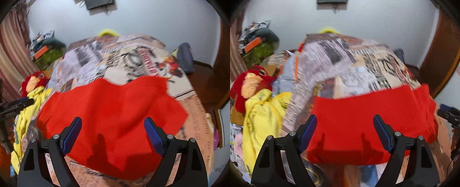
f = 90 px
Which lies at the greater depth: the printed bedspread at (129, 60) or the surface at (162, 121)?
The printed bedspread at (129, 60).

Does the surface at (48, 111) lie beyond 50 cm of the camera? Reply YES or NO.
NO.

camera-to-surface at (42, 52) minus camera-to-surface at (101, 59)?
47.6 cm.

